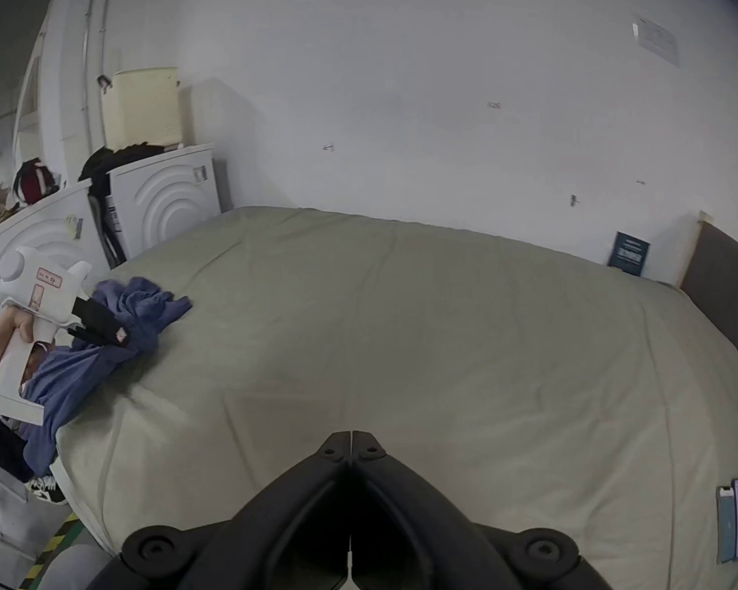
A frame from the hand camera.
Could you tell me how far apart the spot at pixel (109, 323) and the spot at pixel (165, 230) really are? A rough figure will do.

91 centimetres

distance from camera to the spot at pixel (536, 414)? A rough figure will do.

31 centimetres

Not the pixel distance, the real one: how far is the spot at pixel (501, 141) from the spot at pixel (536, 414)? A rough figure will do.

91 centimetres

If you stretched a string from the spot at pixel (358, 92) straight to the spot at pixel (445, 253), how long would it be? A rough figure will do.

74 centimetres

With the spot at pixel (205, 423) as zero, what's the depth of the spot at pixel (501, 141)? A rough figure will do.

55 centimetres

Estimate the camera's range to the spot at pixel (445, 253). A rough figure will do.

75 centimetres

